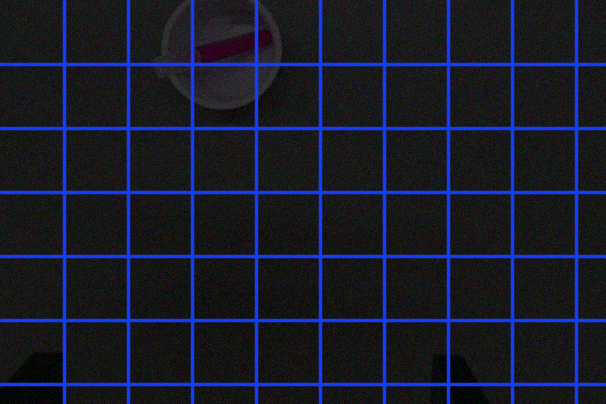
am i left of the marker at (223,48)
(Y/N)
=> N
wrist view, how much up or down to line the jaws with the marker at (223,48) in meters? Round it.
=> up 0.10
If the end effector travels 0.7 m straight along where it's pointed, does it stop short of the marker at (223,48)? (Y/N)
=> N
